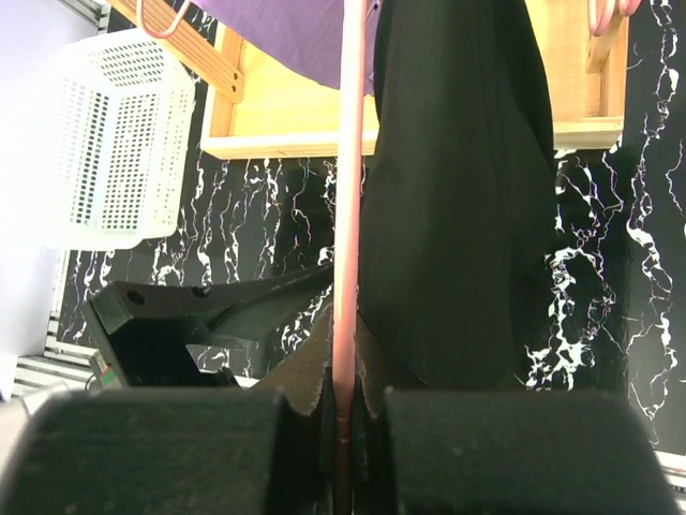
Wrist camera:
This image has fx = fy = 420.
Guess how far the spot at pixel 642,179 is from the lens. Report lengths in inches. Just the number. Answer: 19.0
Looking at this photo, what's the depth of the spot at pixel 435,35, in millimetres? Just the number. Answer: 188
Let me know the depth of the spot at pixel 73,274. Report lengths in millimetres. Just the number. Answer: 789
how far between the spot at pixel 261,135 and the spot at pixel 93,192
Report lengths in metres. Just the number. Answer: 0.382
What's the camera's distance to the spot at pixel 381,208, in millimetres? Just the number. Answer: 182
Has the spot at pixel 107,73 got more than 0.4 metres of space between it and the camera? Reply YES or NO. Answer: YES
